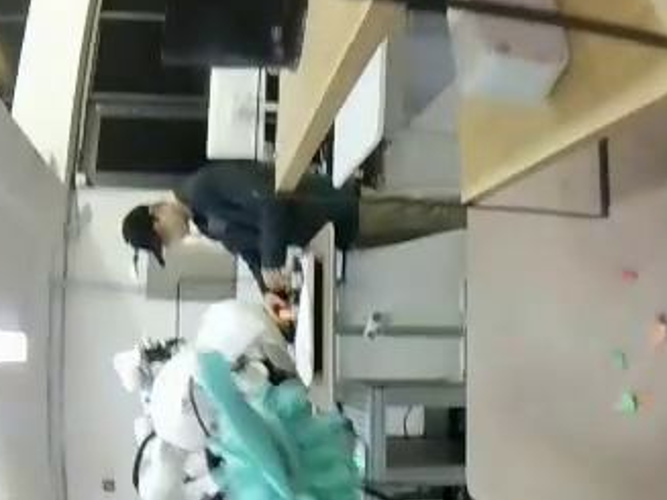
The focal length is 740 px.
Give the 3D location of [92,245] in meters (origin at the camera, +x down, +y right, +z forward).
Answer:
(-0.058, -1.906, 5.680)

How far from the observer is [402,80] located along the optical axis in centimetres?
176.0

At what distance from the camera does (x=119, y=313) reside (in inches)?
224.71

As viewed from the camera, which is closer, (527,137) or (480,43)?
(480,43)

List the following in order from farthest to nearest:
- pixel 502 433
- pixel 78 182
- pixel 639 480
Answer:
pixel 78 182
pixel 502 433
pixel 639 480

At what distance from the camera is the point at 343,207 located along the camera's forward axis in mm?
2535

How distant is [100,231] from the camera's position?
18.742 feet

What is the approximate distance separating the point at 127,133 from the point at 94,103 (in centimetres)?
37.8

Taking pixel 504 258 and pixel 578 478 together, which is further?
pixel 504 258

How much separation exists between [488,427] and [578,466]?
252 mm

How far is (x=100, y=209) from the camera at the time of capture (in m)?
5.748

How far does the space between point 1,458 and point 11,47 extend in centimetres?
313.5

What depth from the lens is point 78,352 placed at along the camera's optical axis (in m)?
5.613

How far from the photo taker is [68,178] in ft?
18.614

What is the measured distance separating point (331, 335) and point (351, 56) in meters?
1.977

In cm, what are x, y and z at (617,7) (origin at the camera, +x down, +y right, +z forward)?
(-15.4, 17.1, 42.1)

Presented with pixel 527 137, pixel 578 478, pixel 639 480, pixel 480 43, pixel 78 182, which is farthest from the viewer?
pixel 78 182

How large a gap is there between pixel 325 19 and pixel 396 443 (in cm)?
245.2

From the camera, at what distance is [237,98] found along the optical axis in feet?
18.641

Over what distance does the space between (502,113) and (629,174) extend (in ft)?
0.566

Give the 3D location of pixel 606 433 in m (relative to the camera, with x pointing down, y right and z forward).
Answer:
(0.182, 0.273, 0.693)

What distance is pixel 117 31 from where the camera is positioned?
5889mm

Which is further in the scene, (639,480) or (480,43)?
(639,480)
